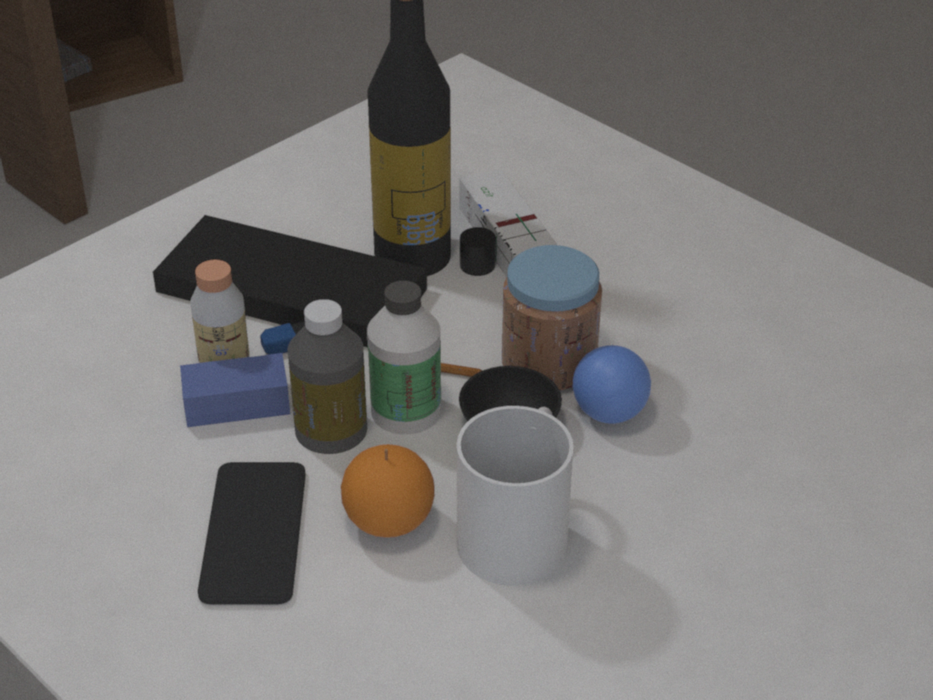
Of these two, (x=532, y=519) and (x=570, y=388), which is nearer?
(x=532, y=519)

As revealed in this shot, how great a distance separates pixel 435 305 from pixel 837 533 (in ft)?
1.45

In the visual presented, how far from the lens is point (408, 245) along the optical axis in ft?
4.88

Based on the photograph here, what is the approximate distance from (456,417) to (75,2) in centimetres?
215.5

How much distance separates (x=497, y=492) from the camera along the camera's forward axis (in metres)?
1.15

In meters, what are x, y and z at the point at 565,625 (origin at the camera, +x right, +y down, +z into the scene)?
(0.075, 0.209, 1.179)

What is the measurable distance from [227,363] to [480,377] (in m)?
0.22

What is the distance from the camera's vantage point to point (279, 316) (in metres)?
1.45

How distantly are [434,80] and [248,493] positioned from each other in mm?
407

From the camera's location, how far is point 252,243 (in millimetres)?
1510

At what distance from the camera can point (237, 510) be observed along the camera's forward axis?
4.130 feet

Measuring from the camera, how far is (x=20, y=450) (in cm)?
132.4

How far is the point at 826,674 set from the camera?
114.4 centimetres

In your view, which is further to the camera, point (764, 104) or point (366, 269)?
point (764, 104)

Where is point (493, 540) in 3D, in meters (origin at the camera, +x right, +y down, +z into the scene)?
(0.020, 0.145, 1.181)

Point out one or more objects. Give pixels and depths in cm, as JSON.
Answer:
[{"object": "bottle", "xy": [218, 314], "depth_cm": 134.2}, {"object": "plug", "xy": [279, 337], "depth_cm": 141.4}]

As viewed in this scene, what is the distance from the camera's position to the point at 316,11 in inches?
133.11

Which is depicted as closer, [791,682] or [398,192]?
[791,682]
